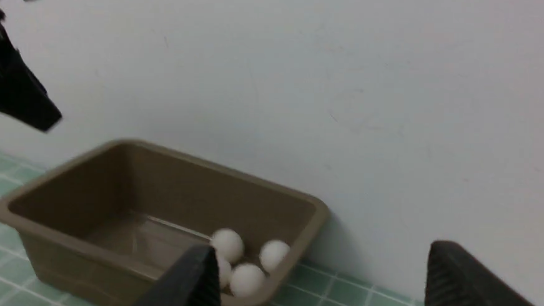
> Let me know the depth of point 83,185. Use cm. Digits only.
64.4
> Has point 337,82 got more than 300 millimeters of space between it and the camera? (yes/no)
yes
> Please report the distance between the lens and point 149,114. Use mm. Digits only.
737
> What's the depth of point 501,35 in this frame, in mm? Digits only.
520
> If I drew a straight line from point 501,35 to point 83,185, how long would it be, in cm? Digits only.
46.5
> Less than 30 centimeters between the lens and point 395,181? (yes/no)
no
